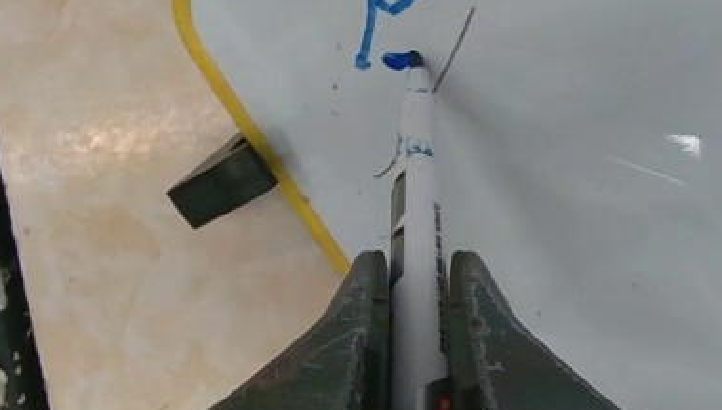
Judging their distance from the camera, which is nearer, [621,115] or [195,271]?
[621,115]

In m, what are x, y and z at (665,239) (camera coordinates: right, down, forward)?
(0.063, 0.007, 0.166)

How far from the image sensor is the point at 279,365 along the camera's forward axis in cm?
9.2

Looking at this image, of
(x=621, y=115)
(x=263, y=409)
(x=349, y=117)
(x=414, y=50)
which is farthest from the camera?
(x=349, y=117)

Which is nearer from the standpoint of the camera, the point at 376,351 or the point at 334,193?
the point at 376,351

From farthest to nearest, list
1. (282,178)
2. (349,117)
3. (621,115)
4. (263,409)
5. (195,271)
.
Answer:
(195,271) → (282,178) → (349,117) → (621,115) → (263,409)

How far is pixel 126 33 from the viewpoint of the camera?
252 mm

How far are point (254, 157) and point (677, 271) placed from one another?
0.348 ft

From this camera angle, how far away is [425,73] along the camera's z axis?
0.177 m

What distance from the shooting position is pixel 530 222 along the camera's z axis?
0.607ft

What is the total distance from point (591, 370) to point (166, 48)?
0.153 metres

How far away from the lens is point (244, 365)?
262 millimetres

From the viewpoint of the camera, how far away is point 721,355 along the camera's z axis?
0.563ft

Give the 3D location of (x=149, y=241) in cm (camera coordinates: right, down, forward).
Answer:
(-6.3, 1.0, 25.8)

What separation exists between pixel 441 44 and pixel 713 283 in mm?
76

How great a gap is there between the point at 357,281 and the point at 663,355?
9.5cm

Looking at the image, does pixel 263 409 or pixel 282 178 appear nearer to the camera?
pixel 263 409

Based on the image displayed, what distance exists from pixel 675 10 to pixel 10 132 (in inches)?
7.68

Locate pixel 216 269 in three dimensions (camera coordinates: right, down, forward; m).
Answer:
(-0.043, 0.019, 0.259)

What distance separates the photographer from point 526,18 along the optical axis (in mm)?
160

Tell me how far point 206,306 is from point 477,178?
4.29 inches

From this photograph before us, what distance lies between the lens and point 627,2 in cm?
14.6

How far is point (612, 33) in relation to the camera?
0.495ft
